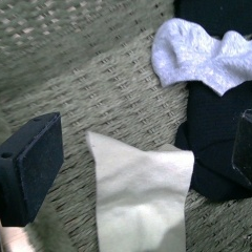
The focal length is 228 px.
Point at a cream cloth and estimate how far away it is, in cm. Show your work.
Pixel: (142, 199)
Opposite edges: (97, 191), (187, 191)
Span in the image = 187 - 97 = 90 px
Physical span ~ 7.4 cm
Distance from the camera = focal length * physical span / span in the image = 228 * 7.4 / 90 = 18.7 cm
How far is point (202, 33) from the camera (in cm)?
22.0
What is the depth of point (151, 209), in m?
0.196
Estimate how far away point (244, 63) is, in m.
0.187
